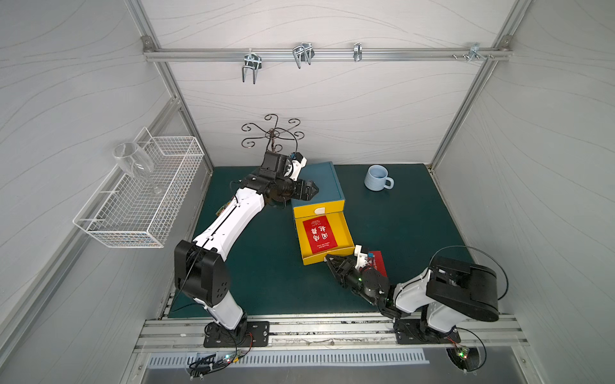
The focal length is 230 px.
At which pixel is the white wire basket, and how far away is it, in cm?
(128, 210), 67.3 cm
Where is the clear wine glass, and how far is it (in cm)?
(135, 162), 67.3 cm
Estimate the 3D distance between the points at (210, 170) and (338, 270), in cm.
88.3
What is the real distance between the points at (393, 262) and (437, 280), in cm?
43.0
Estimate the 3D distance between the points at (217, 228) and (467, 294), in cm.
51.9
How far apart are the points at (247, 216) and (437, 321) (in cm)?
55.6
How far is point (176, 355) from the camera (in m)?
0.721
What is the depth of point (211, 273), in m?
0.436
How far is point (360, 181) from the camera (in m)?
1.169
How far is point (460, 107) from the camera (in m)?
1.005
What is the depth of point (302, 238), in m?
0.893
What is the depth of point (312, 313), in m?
0.794
